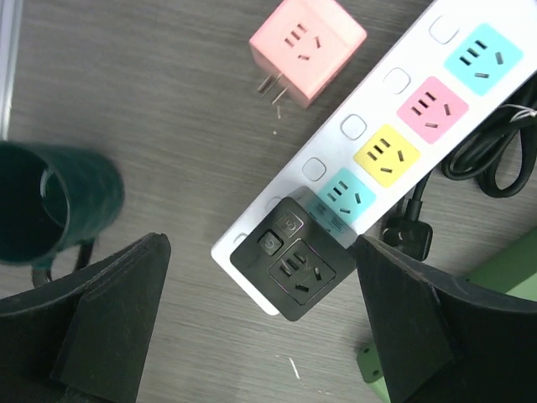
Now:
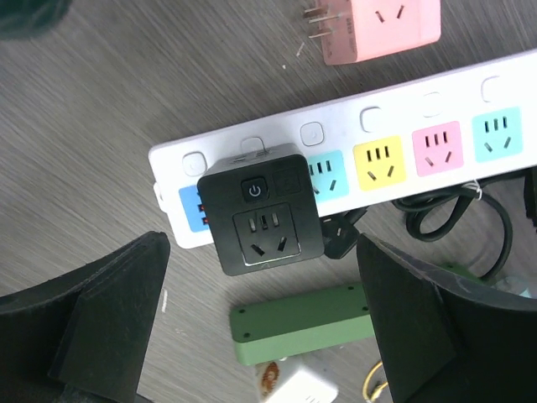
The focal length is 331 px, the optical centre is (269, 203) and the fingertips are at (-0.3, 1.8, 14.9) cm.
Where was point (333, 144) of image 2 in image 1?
[335, 166]
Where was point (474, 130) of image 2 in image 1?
[454, 72]
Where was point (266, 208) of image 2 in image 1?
[287, 252]
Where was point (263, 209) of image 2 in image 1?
[286, 253]
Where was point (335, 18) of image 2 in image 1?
[278, 79]
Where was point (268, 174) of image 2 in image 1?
[272, 225]
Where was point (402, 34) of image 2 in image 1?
[331, 54]
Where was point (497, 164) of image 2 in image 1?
[507, 84]
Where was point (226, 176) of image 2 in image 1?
[246, 243]
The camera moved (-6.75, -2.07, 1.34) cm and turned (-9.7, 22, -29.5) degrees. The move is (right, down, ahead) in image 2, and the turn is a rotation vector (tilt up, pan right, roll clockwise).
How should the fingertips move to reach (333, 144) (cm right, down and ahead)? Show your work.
Same point in image 1: (335, 166)
Lens distortion: small
Without the rotation = (335, 166) rotated by (9.7, -22, 29.5) degrees = (236, 116)
Parallax in x = 236 - 333 = -97 px
Pixels from centre = 236 - 269 = -33 px
Depth = (focal length * move right - pixels from centre * move ahead) / parallax = (331 * (-6.75) - (-33) * 1.34) / (-97) = (-2234.25 - (-44.22)) / (-97) = -2190.03 / (-97) = 22.6 cm
Right of the camera = (x - centre x) * depth / focal length = (333 - 269) * 22.6 / 331 = 4.4 cm
Down from the camera = (y - centre y) * depth / focal length = (144 - 203) * 22.6 / 331 = -4.0 cm
Offset = (right, down, depth) - fingertips = (4.4, -4.0, 22.6) - (-0.3, 1.8, 14.9) = (4.7, -5.8, 7.7) cm
Is that point where the fingertips would close? no
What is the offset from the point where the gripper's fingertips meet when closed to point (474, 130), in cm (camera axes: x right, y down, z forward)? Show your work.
Same point in image 1: (454, 72)
Lens distortion: small
Without the rotation = (454, 72) rotated by (9.7, -22, 29.5) degrees = (369, 101)
Parallax in x = 369 - 474 = -105 px
Pixels from centre = 369 - 269 = 100 px
Depth = (focal length * move right - pixels from centre * move ahead) / parallax = (331 * (-6.75) - 100 * 1.34) / (-105) = (-2234.25 - 134) / (-105) = -2368.25 / (-105) = 22.6 cm
Right of the camera: about 14.2 cm
Down from the camera: about -5.0 cm
Offset = (right, down, depth) - fingertips = (14.2, -5.0, 22.6) - (-0.3, 1.8, 14.9) = (14.5, -6.8, 7.7) cm
Is that point where the fingertips would close? no
